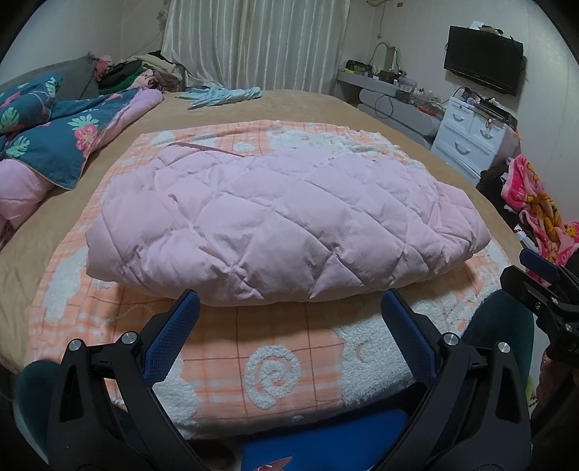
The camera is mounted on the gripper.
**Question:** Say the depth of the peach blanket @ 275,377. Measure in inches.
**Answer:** 8.1 inches

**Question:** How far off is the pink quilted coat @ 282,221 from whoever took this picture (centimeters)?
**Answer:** 21.3 centimeters

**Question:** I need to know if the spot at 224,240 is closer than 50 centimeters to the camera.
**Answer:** yep

